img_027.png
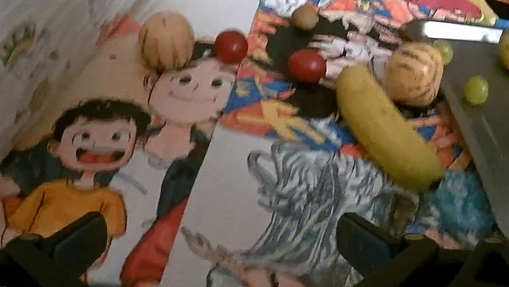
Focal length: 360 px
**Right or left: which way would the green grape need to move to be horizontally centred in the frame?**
left

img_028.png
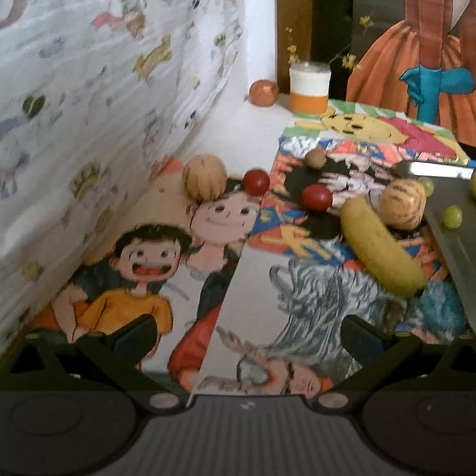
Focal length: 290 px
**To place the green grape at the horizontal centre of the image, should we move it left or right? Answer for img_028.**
left

